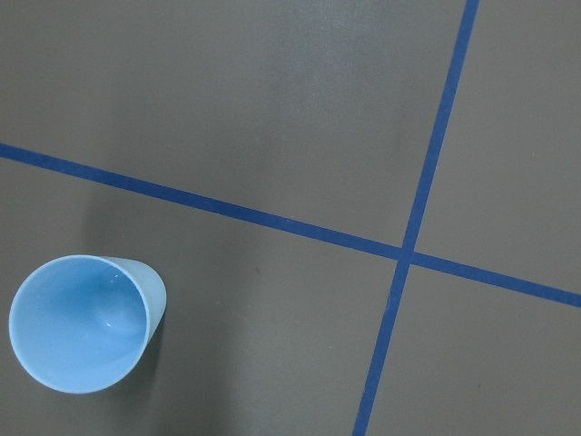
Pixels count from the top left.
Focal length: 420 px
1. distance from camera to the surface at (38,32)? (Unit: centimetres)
approximately 31.0 cm
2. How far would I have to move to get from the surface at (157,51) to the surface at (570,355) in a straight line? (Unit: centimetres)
approximately 40.0 cm
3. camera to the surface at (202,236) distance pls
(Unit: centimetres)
approximately 31.7 cm
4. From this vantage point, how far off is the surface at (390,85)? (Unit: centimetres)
approximately 32.4 cm
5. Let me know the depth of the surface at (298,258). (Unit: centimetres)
approximately 32.1 cm
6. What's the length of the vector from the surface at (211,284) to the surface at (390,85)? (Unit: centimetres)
approximately 20.6 cm
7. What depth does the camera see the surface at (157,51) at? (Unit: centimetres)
approximately 31.5 cm
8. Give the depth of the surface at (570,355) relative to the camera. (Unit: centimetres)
approximately 33.2 cm
